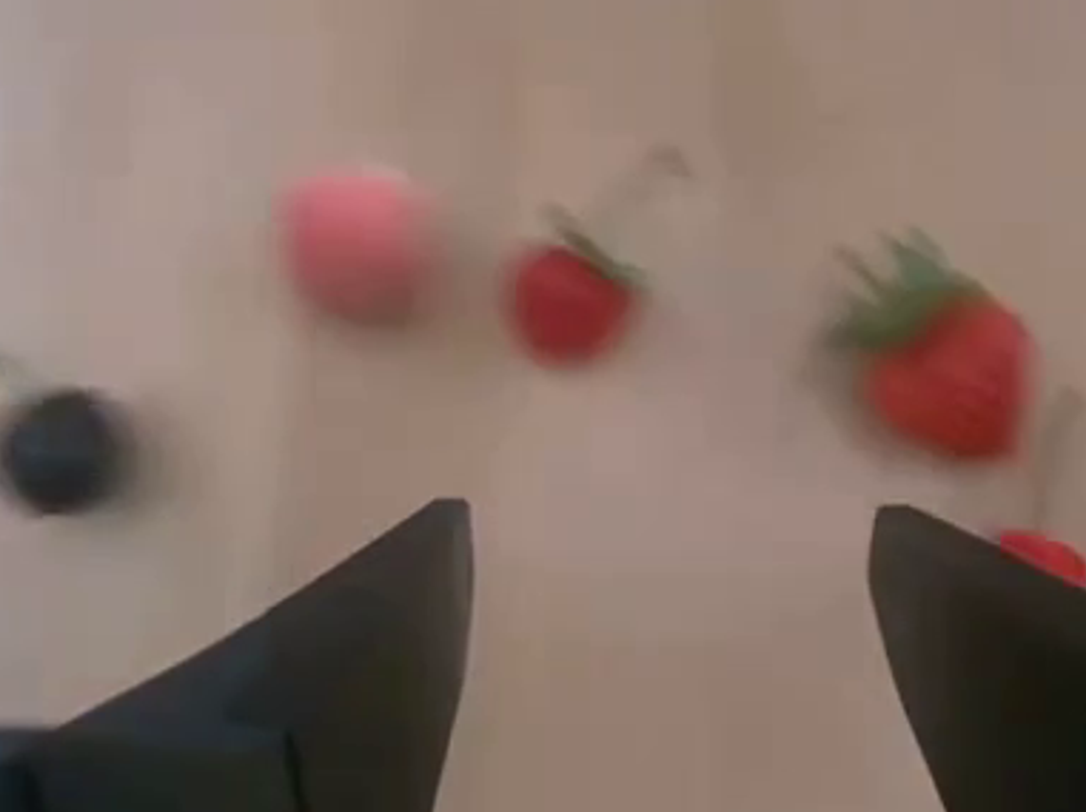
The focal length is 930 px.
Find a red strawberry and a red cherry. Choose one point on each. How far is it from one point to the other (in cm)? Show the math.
Red strawberry: at (942, 340), depth ≈ 17.8 cm
Red cherry: at (568, 300), depth ≈ 18.7 cm
Difference across the image ≈ 7.3 cm
Depth difference = 18.7 - 17.8 = 0.9 cm
Straight-line distance = sqrt(difference across the image^2 + depth difference^2) = sqrt(7.3^2 + 0.9^2) = 7.4 cm
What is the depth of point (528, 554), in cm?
19.3
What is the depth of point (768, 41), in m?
0.220
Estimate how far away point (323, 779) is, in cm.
6.7
